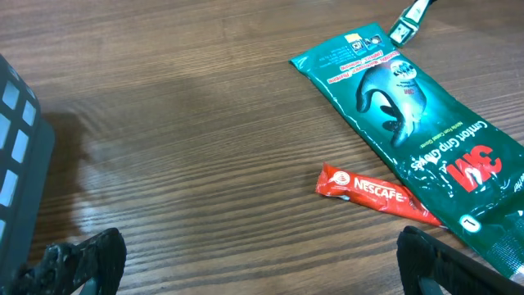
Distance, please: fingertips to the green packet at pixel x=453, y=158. Roughly 25.4 cm
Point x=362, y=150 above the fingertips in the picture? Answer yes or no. Yes
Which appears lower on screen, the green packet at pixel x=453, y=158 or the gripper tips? The gripper tips
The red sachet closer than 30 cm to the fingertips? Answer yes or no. Yes
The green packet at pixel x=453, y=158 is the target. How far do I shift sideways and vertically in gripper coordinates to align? Right 19.0 cm and down 5.2 cm
